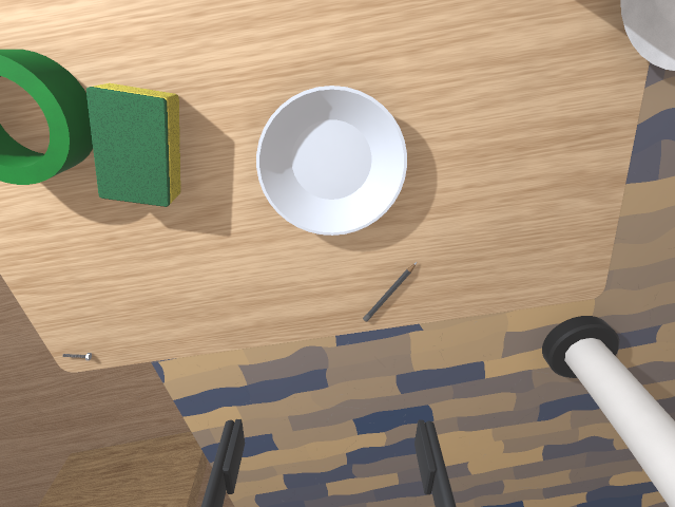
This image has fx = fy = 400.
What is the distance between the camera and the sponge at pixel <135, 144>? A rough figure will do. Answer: 352 mm
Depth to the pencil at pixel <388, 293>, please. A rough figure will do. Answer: 474 mm
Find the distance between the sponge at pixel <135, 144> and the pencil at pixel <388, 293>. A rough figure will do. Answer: 304 mm
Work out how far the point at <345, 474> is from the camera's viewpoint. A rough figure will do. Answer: 642 mm
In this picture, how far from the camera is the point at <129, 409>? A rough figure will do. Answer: 1795 mm
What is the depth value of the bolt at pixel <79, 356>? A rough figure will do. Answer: 502 mm
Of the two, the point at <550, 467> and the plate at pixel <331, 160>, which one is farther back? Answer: The point at <550, 467>
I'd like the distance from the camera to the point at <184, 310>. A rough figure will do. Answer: 483 mm
